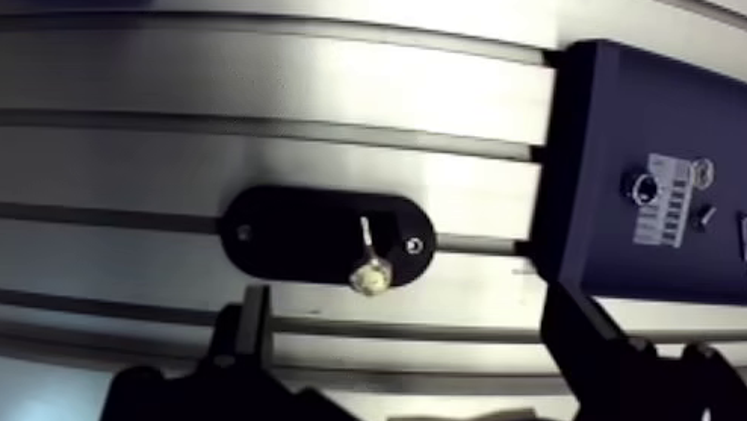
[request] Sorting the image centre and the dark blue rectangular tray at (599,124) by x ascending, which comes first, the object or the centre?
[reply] the centre
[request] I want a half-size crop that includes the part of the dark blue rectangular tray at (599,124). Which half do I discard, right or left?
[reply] left
